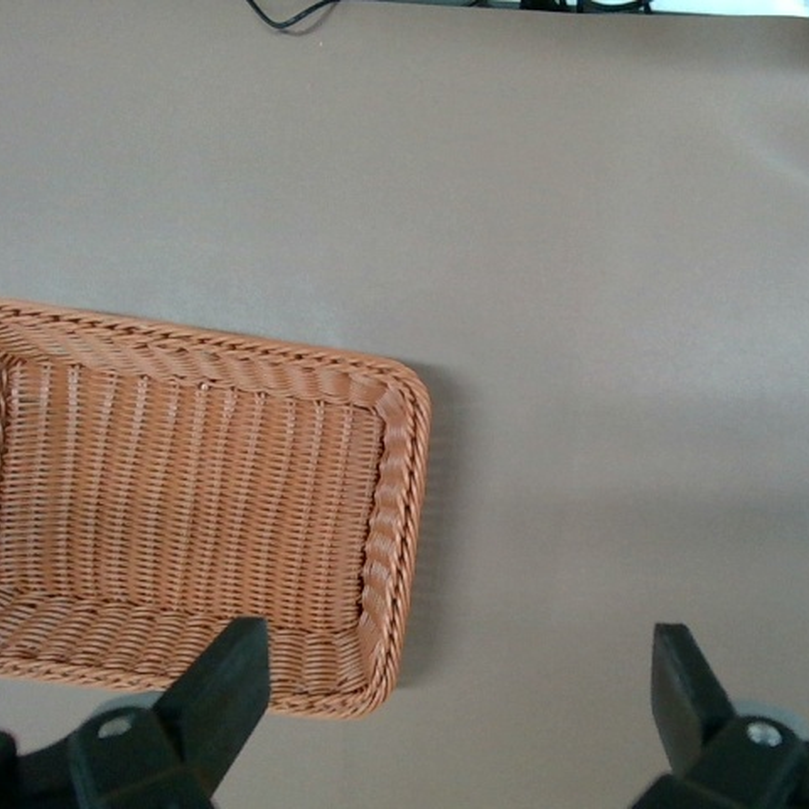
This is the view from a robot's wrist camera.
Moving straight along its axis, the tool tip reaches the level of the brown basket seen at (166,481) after 31.8 cm.
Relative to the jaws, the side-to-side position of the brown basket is 24.0 cm to the left.
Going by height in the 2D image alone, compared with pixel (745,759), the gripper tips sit higher.
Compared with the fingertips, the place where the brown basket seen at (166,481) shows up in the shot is higher.
